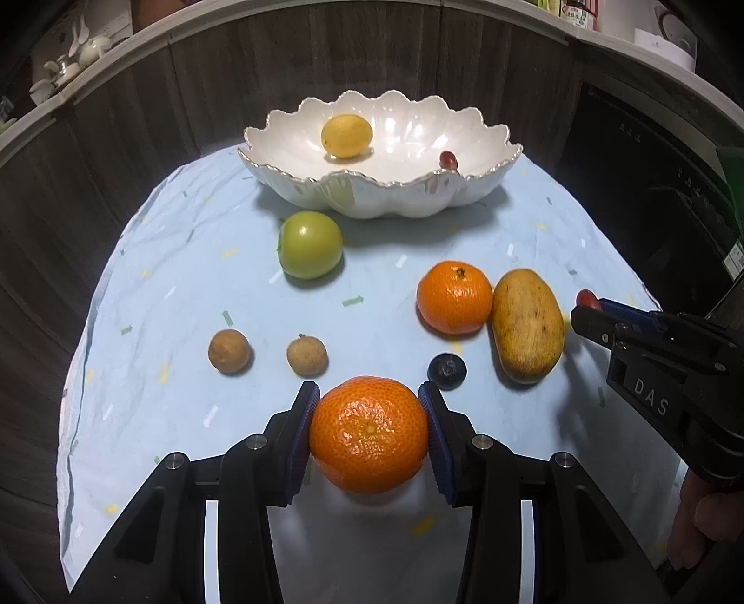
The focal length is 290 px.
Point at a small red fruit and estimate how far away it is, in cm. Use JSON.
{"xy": [447, 159], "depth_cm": 27.8}
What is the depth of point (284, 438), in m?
0.078
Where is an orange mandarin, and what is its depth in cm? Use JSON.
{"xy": [368, 435], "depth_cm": 8.6}
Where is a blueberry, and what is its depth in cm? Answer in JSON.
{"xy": [446, 370], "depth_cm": 15.0}
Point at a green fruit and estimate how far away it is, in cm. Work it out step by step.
Pixel: (310, 244)
Opposite edges: (277, 243), (343, 247)
Size in pixels = sqrt((343 - 277)^2 + (247 - 243)^2) = 66 px
True size: about 4.4 cm
Depth = focal length * true size / size in pixels = 290 * 4.4 / 66 = 19.3 cm
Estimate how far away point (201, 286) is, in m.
0.200
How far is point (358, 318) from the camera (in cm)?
18.4
